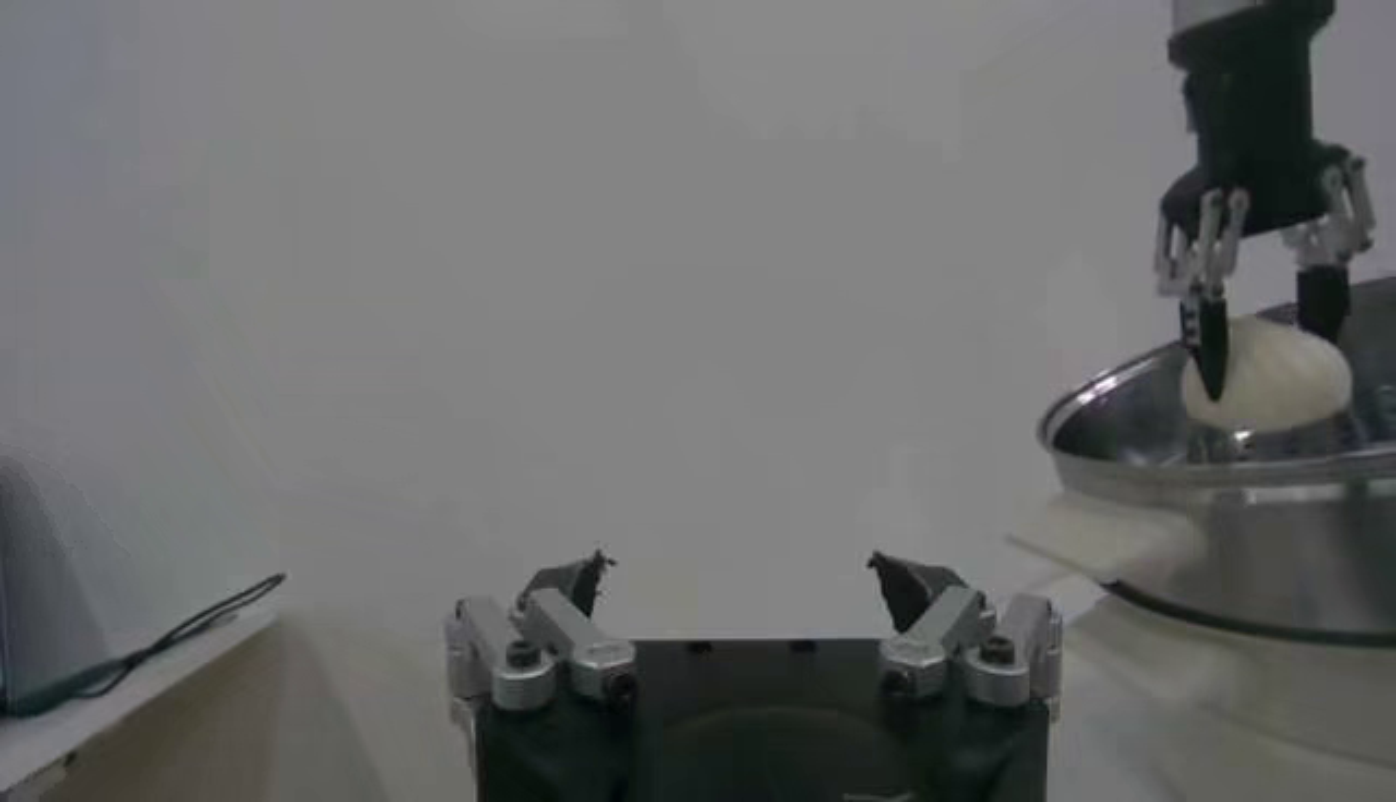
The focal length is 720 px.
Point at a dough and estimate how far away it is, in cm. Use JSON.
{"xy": [1288, 369], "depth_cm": 36.6}
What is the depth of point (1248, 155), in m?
0.349
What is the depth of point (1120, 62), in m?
0.630
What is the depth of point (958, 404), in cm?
67.2
